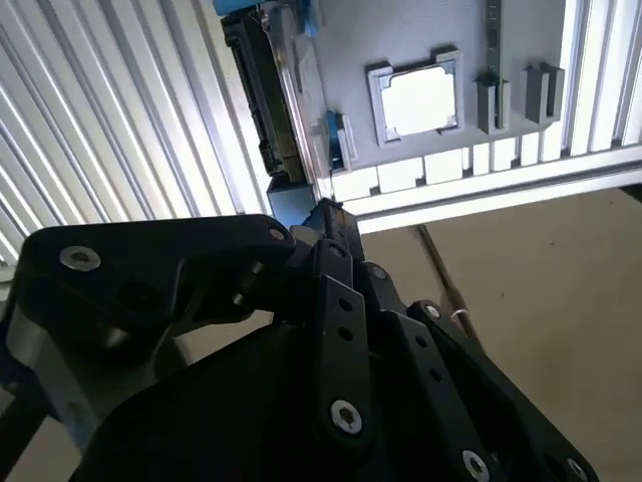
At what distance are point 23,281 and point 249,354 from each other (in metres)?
0.041

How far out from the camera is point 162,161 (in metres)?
0.336

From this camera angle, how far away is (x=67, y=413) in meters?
0.066

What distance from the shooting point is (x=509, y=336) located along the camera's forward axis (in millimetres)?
1214

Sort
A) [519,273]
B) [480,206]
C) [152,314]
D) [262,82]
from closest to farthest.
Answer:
[152,314]
[262,82]
[480,206]
[519,273]

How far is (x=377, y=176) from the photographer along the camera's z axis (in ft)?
1.145

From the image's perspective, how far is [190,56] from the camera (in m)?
0.291

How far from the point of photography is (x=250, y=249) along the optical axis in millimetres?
101

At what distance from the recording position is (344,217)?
158 millimetres

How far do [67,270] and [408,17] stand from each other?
0.270 m

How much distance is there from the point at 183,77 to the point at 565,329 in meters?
1.223

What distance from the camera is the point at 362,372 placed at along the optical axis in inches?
3.02

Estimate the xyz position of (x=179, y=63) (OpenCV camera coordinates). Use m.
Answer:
(-0.103, -0.129, 0.291)

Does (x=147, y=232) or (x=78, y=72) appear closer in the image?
(x=147, y=232)

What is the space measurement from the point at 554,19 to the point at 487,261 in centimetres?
110.9

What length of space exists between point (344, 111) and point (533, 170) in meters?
0.168

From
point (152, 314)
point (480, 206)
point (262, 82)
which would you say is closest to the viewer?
point (152, 314)

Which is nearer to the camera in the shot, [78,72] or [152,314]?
[152,314]

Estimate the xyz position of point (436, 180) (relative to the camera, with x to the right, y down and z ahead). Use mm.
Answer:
(102, -51, 345)

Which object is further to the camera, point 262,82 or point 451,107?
point 451,107

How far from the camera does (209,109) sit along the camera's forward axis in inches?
12.23

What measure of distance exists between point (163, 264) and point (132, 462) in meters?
0.038

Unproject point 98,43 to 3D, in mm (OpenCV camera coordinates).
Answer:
(-161, -143, 287)
